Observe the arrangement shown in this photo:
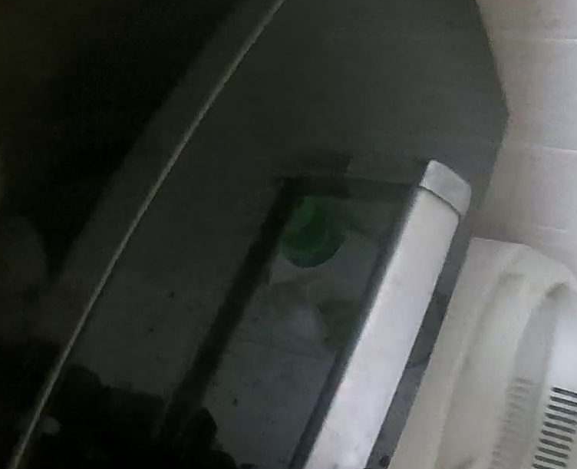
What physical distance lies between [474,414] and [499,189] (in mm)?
197

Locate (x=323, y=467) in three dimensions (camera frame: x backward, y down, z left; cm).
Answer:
(-12.2, 5.3, -0.8)

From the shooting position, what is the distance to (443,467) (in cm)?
29.1

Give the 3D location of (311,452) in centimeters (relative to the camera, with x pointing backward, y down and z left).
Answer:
(-12.1, 4.8, -0.5)

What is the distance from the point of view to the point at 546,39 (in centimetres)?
29.5

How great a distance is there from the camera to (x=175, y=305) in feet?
0.411

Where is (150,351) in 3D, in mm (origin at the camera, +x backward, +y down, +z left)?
(-121, 25, 31)

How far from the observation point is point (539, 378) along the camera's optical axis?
1.392 feet

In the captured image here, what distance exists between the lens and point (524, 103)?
1.126ft

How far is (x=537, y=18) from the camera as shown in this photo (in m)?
0.285

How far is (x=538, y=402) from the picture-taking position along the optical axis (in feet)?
1.416

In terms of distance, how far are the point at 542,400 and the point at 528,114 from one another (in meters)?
0.245

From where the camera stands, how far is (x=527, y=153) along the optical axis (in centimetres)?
38.0

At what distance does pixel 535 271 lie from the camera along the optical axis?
372mm
